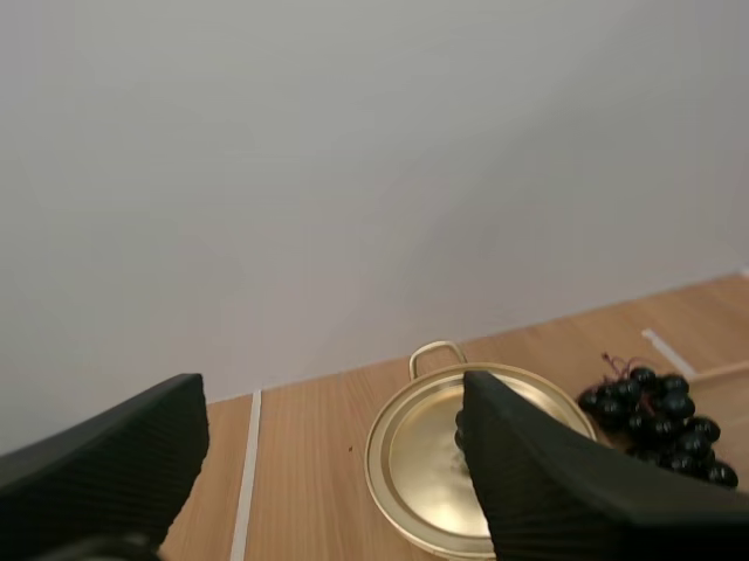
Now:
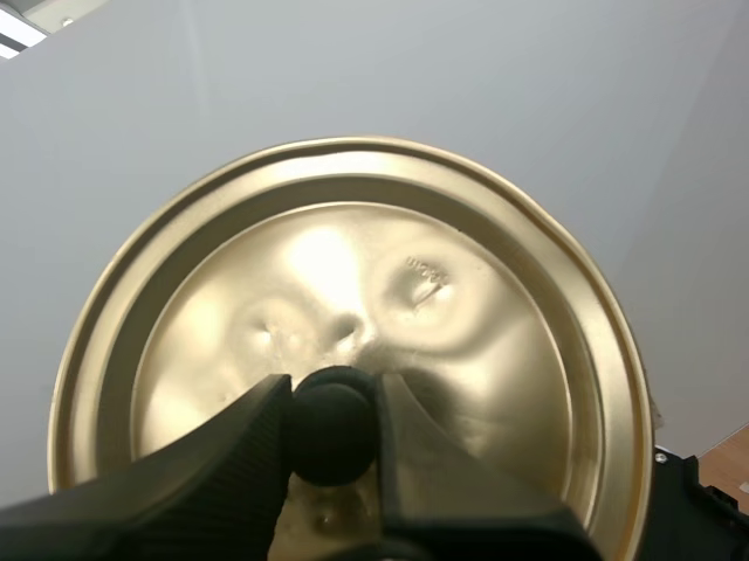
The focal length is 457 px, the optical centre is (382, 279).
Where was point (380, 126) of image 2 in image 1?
out of view
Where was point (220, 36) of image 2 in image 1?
out of view
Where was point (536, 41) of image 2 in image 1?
out of view
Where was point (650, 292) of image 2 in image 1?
[653, 67]
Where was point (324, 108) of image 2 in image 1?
out of view
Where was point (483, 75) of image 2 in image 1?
out of view
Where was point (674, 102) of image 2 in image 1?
out of view
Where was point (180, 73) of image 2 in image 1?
out of view
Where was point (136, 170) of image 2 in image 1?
out of view
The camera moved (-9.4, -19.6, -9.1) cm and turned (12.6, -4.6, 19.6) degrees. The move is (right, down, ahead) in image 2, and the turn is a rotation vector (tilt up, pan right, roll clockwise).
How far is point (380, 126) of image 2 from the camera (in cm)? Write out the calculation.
Match in image 1: out of view, so can't triangulate
Depth by eye ≈ 42.0 cm
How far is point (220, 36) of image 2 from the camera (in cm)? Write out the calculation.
Match in image 1: out of view, so can't triangulate
Depth by eye ≈ 38.2 cm
